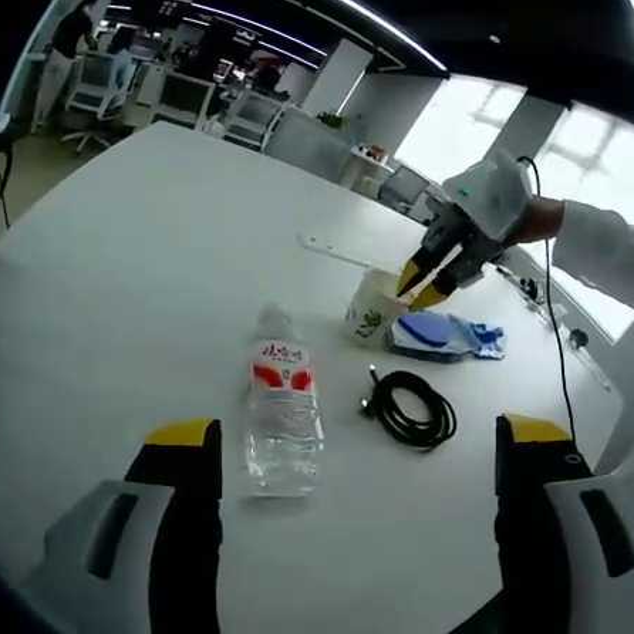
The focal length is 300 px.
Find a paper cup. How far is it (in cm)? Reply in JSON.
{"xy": [375, 307], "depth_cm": 35.1}
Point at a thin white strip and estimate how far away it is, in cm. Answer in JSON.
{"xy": [401, 36], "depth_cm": 312.8}
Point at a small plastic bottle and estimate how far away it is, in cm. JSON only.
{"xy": [285, 438], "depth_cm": 18.1}
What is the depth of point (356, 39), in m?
4.189
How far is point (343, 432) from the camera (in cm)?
25.4
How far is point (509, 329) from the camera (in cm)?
81.2
